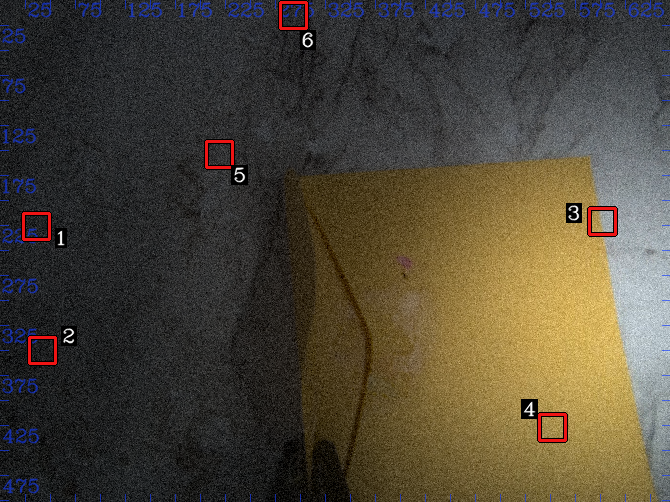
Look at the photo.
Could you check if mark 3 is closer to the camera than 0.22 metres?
Yep.
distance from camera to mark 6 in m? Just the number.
0.124
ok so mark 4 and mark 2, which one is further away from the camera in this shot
mark 4
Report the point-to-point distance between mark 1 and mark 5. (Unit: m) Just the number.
0.061
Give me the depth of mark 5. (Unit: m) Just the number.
0.108
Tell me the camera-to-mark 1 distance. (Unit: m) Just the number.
0.092
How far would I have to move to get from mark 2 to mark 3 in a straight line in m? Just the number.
0.196
